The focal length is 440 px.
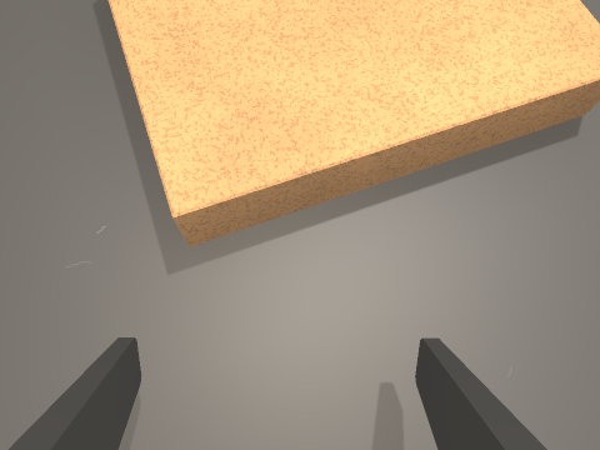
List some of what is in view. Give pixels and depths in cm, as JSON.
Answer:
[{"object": "box", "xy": [345, 93], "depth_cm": 15.1}]

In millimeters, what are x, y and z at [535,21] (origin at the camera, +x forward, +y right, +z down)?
(166, 87, -75)

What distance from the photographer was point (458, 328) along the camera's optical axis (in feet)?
0.501

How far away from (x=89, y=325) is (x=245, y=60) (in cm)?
10.7

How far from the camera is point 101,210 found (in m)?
0.162

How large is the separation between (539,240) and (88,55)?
20.1cm

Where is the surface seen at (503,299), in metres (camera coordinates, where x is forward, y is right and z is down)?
(0.157, 0.071, 0.026)

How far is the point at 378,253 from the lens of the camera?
16.1 centimetres

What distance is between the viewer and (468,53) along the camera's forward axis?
15.9cm

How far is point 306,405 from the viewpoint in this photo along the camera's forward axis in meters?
0.141

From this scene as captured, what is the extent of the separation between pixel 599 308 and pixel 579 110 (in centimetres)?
7.8

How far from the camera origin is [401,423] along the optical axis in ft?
0.461

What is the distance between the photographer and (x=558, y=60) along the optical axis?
160 millimetres

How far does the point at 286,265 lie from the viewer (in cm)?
15.8

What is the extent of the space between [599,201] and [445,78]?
0.079m
